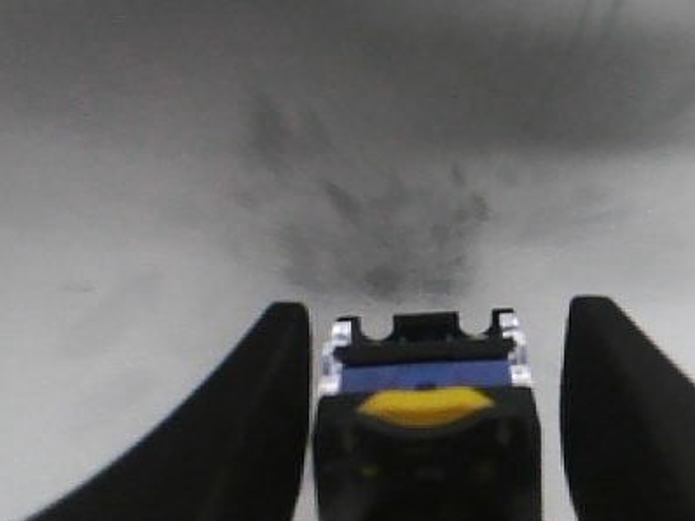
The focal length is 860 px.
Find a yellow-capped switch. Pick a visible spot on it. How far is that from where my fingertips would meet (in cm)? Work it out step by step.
Where the fingertips would meet: pixel (442, 358), depth ≈ 12.0 cm
Yellow-capped switch: pixel (423, 408), depth ≈ 10.0 cm
Ahead = object depth - fingertip depth = 10.0 - 12.0 = -2.0 cm
Right of the fingertips ≈ -0.2 cm
Down from the fingertips ≈ 0.1 cm
Total distance = sqrt(ahead^2 + right^2 + down^2) = sqrt((-2.0)^2 + (-0.2)^2 + 0.1^2) = 2.0 cm
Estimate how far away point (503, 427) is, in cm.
9.7
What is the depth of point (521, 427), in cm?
9.8
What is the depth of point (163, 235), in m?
0.211
